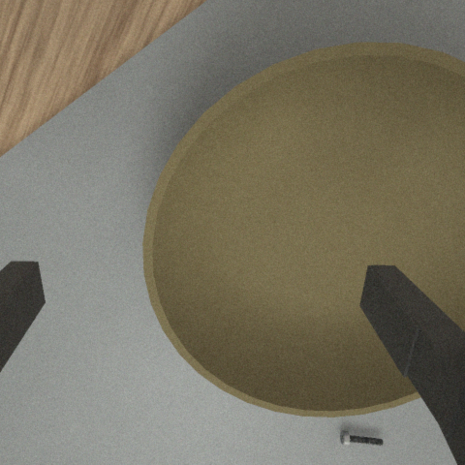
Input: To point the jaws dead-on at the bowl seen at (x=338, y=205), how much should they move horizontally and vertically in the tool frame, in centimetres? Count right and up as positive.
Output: +4.6, +0.8
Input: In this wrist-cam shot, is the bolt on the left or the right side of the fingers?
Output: right
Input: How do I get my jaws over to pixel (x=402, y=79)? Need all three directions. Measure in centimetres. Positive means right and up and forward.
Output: +5.4, +4.9, +2.6
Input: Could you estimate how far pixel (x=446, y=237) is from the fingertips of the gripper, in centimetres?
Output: 9.0
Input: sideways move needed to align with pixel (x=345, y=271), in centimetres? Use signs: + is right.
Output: +5.2
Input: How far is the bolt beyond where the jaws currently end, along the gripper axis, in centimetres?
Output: 3.3
